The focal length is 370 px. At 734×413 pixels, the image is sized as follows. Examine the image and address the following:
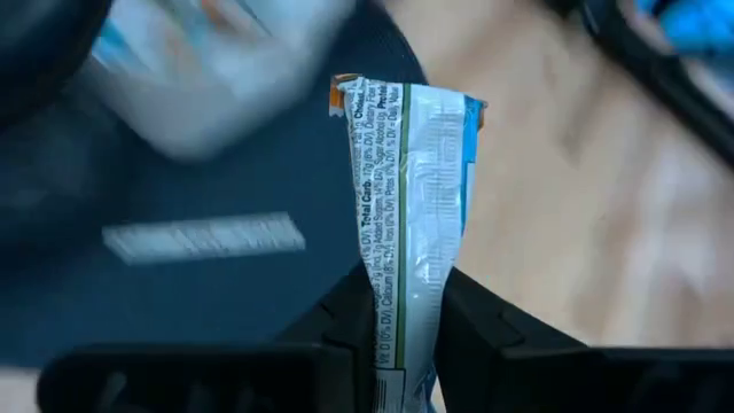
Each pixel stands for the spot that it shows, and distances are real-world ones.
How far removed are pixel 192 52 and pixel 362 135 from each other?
0.210m

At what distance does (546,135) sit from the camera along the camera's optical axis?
1.160 ft

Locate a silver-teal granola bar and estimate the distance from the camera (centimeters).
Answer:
[413,195], 8.8 centimeters

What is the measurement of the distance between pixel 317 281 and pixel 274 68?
0.497 ft

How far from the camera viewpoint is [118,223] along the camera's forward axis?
194 mm

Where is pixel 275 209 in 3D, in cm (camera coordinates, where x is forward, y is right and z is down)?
(22.8, -5.7, -0.1)

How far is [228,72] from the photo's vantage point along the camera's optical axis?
24.8cm

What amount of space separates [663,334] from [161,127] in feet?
1.353

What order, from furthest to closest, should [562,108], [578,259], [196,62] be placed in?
[562,108], [578,259], [196,62]

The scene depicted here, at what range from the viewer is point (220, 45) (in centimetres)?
25.0

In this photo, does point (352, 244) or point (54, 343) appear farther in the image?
point (352, 244)

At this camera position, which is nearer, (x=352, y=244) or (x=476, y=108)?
(x=476, y=108)

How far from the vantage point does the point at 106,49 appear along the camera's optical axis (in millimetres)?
221

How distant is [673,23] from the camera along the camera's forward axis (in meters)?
0.466

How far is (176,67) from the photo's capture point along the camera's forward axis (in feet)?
0.770

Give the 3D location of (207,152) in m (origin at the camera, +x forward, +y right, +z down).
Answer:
(0.225, -0.099, -0.035)

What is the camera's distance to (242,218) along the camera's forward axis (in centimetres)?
21.8

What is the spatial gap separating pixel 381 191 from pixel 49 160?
198 millimetres
